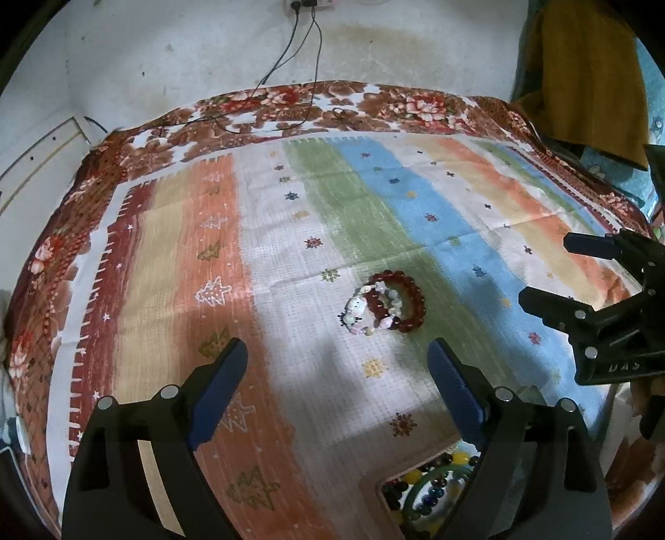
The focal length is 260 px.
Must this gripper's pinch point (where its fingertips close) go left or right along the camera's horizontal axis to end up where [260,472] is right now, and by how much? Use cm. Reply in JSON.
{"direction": "left", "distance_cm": 5.8}

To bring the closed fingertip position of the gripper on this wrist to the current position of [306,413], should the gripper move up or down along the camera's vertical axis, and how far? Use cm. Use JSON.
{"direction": "down", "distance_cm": 8.0}

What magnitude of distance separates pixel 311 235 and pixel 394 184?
202 millimetres

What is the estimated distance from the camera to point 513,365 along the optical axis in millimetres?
215

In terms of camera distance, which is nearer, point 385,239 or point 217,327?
point 217,327

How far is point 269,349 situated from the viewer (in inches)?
8.88

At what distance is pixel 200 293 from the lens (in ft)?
0.857

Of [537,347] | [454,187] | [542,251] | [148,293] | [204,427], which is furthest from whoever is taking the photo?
[454,187]

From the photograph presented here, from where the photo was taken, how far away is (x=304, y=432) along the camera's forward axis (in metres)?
0.176

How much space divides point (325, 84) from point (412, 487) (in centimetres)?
107.2

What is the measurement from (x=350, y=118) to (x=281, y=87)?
0.325m

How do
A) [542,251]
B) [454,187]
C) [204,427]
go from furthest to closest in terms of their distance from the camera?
[454,187], [542,251], [204,427]

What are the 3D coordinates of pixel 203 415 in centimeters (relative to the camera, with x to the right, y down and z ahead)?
(-4.5, 4.7, 6.8)

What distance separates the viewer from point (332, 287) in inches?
11.02

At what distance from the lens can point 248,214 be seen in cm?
35.7

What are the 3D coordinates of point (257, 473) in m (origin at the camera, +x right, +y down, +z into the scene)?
(-0.061, 0.153, 0.145)

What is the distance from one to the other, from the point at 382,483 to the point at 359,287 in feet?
0.671

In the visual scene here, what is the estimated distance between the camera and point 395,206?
0.389 meters

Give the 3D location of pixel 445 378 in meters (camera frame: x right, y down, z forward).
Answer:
(0.044, 0.042, 0.091)

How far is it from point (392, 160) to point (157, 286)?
498 millimetres

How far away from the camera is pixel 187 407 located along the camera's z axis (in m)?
0.064

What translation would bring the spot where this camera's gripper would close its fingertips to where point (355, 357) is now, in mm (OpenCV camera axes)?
(18, 42, 95)

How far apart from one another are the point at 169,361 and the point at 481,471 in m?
0.263

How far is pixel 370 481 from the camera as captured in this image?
149 mm

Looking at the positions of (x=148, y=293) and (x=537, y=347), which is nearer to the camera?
(x=537, y=347)

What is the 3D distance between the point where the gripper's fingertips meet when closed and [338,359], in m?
0.103

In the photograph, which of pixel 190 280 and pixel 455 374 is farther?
pixel 190 280
